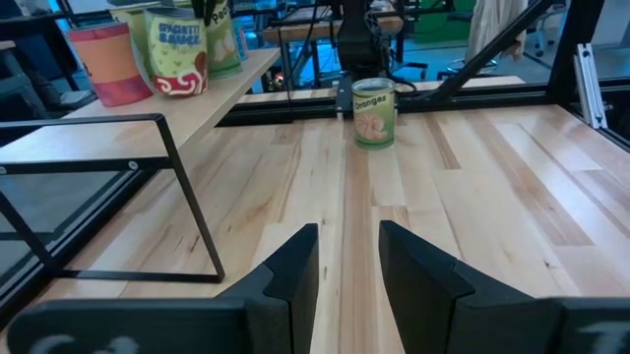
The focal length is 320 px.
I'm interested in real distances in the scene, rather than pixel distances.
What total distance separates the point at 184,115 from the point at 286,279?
0.983ft

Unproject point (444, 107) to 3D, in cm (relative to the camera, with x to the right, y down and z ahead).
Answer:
(24.9, -14.3, 62.6)

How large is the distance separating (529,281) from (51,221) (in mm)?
2390

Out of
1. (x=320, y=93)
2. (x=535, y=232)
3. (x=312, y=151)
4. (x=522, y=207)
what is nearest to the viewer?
(x=535, y=232)

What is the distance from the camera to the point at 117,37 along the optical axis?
358 millimetres

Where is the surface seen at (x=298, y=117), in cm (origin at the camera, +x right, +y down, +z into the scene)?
(-4.0, -13.0, 66.1)

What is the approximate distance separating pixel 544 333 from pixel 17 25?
4317 millimetres

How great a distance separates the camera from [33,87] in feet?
9.402

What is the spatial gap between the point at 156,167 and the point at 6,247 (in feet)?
7.175

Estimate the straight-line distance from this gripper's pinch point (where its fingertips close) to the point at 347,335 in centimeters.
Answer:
19.4

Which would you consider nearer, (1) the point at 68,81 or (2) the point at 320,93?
(2) the point at 320,93

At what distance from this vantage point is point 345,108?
632mm

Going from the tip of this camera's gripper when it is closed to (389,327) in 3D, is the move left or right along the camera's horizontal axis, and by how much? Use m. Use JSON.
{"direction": "right", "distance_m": 0.050}

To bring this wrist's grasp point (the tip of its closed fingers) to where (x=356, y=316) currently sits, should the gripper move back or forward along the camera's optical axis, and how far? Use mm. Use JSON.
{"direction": "forward", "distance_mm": 171}

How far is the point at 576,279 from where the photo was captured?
0.944 feet

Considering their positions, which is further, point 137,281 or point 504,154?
point 504,154

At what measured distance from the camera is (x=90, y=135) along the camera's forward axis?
303 millimetres

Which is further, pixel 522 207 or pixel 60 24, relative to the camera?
pixel 60 24

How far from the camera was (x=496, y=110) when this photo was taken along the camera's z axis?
1.990ft

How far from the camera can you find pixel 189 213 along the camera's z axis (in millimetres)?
432

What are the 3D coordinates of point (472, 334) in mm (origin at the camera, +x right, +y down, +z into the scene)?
(26, 26, 53)

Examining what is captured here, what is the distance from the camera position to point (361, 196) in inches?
16.71

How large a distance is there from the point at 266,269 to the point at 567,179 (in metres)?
0.478

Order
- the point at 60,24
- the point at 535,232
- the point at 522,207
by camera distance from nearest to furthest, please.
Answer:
the point at 535,232 < the point at 522,207 < the point at 60,24

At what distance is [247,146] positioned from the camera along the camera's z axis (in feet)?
1.917

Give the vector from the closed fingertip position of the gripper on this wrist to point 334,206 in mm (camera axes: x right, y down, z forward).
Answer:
(11, 15, 304)

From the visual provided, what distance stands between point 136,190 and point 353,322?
1.301 feet
